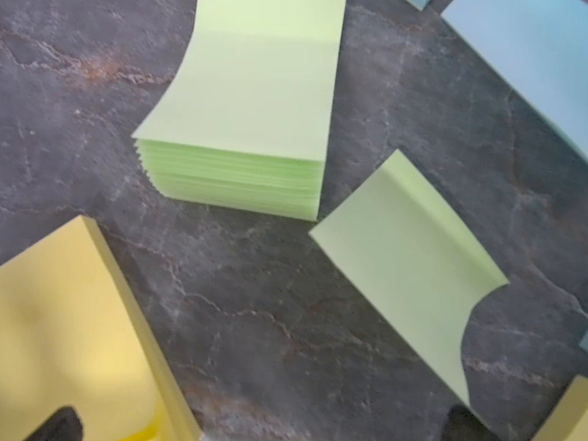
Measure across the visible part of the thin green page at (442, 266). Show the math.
True span ≈ 3.9 cm
Edges: (385, 320), (475, 237)
Apparent span = sqrt((475 - 385)^2 + (320 - 237)^2) = 122 px
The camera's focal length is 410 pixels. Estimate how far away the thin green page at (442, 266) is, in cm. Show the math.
Depth = focal length * true span / apparent span = 410 * 3.9 / 122 = 13.1 cm
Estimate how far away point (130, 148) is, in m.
0.148
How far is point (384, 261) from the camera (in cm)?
13.6
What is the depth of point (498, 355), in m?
0.130
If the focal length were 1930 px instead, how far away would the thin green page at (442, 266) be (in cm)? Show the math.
Depth = focal length * true span / apparent span = 1930 * 3.9 / 122 = 61.7 cm
